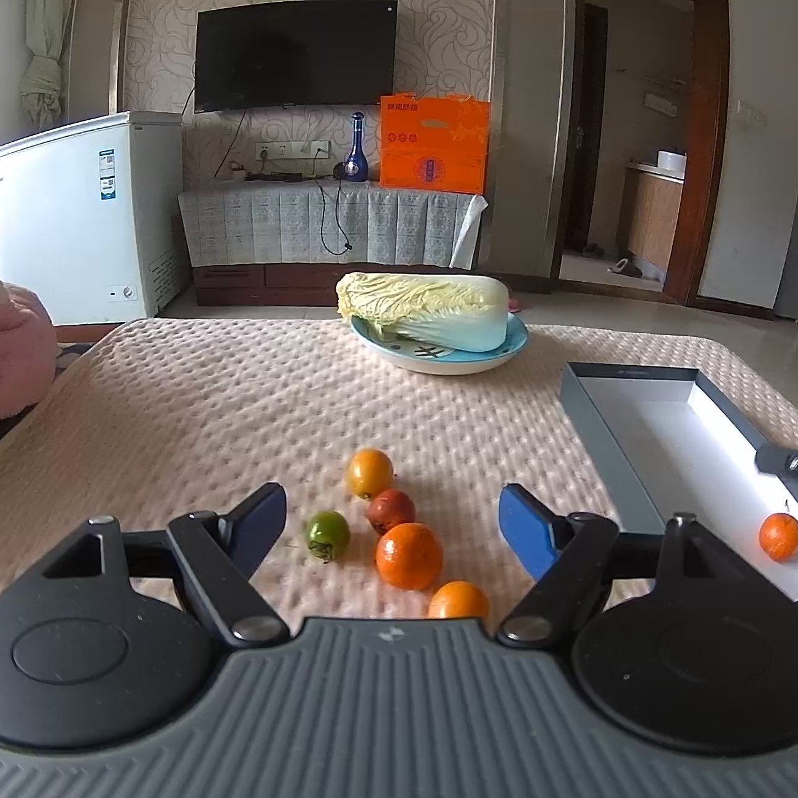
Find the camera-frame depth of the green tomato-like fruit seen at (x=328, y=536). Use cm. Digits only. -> 25.9
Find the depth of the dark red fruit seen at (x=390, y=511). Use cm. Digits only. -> 27.4
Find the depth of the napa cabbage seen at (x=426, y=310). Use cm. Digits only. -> 48.3
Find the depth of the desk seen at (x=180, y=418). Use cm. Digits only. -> 38.2
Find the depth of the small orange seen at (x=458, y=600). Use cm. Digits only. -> 21.6
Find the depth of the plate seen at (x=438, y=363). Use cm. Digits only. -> 44.2
